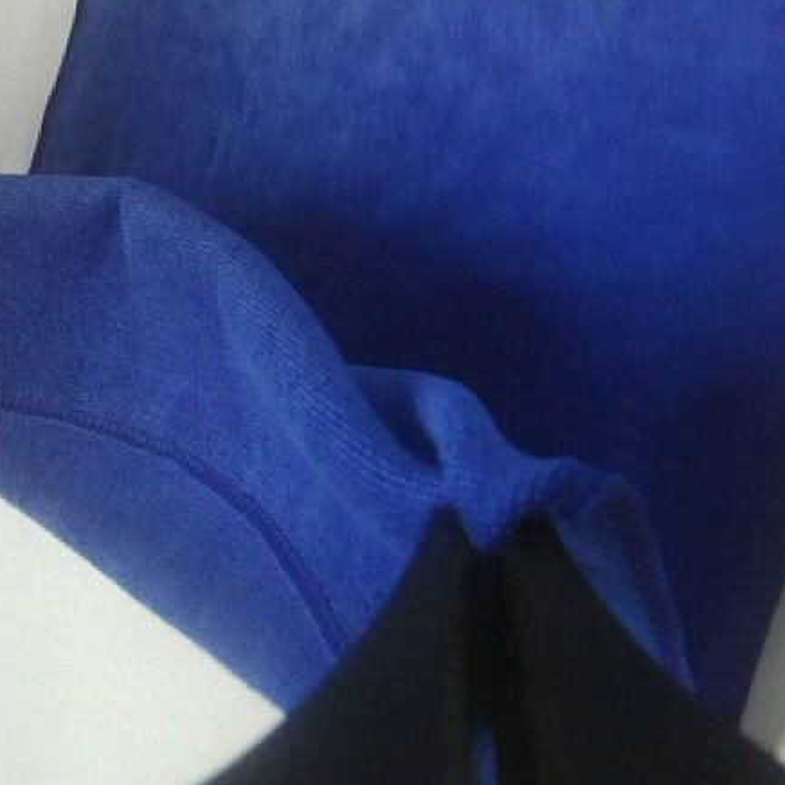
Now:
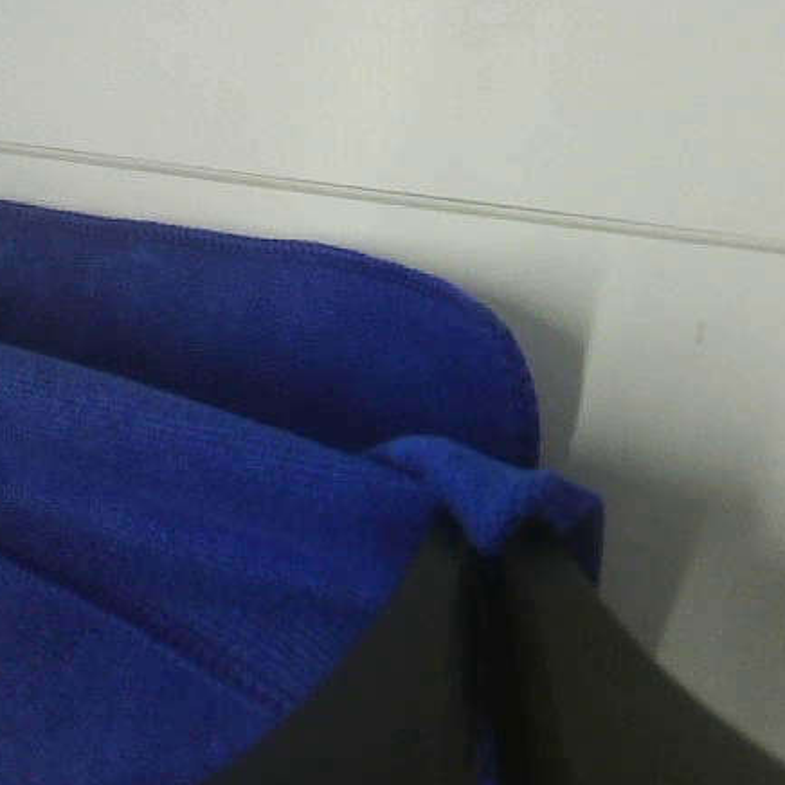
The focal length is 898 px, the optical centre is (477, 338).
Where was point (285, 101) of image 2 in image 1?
out of view
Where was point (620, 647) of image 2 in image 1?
on the gripper
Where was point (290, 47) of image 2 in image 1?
out of view
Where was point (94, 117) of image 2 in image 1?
out of view
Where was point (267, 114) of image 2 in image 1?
out of view
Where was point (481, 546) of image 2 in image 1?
on the gripper
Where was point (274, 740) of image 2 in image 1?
on the gripper
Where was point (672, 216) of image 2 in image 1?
out of view
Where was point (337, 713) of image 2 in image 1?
on the gripper
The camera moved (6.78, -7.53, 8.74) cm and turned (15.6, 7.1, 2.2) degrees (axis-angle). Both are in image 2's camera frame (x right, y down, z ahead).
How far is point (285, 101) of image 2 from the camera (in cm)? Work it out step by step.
In image 1: out of view, so can't triangulate
Depth ≈ 18.9 cm
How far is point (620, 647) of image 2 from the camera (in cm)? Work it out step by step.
In image 1: it moves with the camera, so can't triangulate
Depth ≈ 8.3 cm
